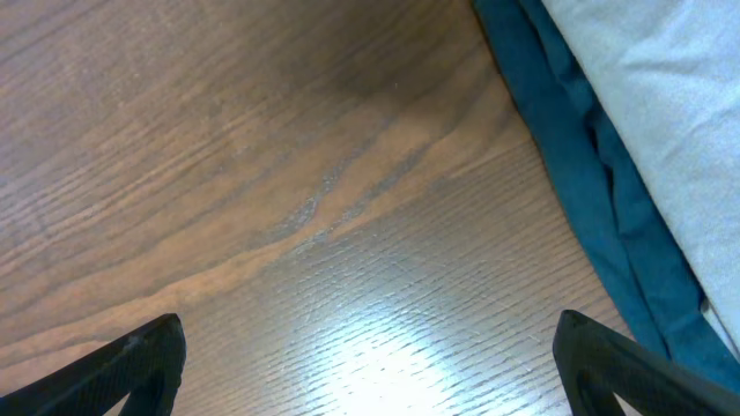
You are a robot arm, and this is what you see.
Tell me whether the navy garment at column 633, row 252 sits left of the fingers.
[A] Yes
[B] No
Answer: B
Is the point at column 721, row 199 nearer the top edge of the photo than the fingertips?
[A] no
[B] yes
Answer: B
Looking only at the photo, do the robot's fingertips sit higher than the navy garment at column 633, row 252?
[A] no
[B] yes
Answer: A
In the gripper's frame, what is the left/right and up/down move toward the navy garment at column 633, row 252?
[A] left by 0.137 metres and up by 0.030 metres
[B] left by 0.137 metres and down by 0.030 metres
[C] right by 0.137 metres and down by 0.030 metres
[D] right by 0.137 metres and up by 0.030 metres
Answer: C
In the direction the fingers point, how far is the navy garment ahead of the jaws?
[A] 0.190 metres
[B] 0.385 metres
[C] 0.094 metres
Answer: C
